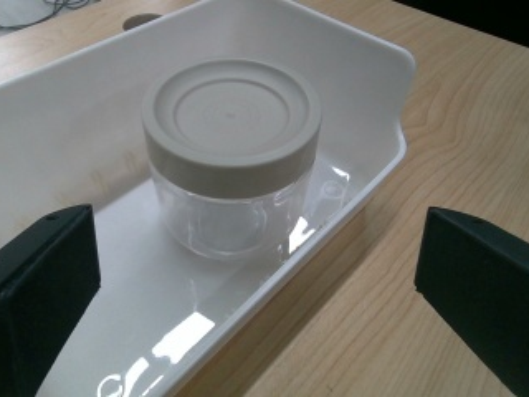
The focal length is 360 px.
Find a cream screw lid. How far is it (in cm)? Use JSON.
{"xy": [232, 111], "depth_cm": 16.1}
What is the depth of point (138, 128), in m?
0.227
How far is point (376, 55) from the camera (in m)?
0.196
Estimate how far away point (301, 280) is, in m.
0.204
